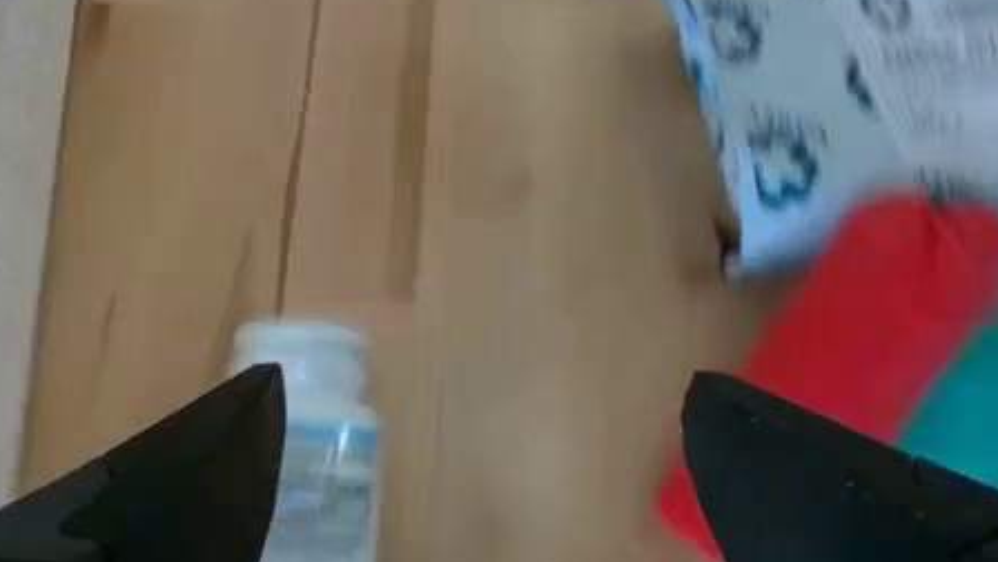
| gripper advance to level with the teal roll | 6.8cm. |
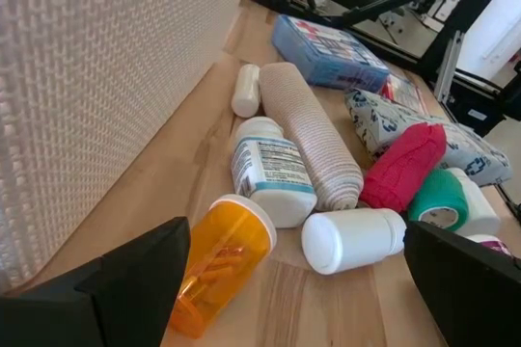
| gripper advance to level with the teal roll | 14.9cm. |
